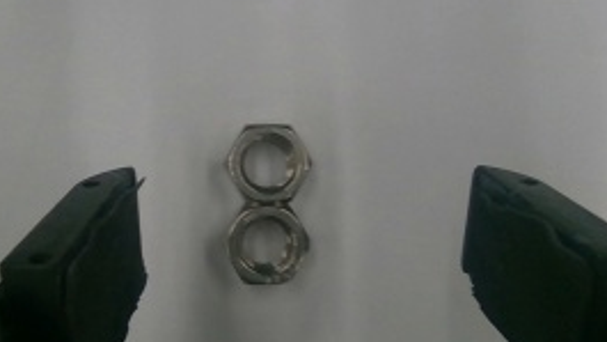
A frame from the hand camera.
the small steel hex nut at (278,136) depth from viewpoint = 13.1 centimeters
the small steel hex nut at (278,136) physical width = 2.1 centimeters
